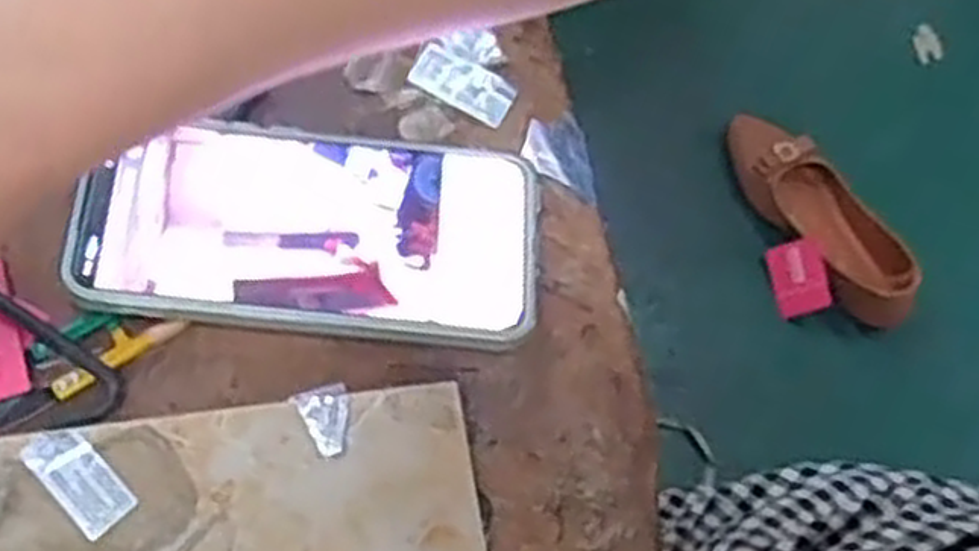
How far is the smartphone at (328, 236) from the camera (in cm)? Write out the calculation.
Edge pixels: (70, 208), (538, 257)
Physical span across the view ≈ 17.0 cm
Span in the image = √((538 − 70)² + (257 − 208)²) = 471 px
Focal length ≈ 1150 px
Distance from the camera = focal length × physical span / span in the image = 1150 × 17.0 / 471 = 41.5 cm
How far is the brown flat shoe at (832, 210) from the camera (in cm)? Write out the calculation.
Edge pixels: (730, 121), (907, 317)
Physical span across the view ≈ 27.2 cm
Span in the image = √((907 − 730)² + (317 − 121)²) = 264 px
Distance from the camera = focal length × physical span / span in the image = 1150 × 27.2 / 264 = 118.5 cm
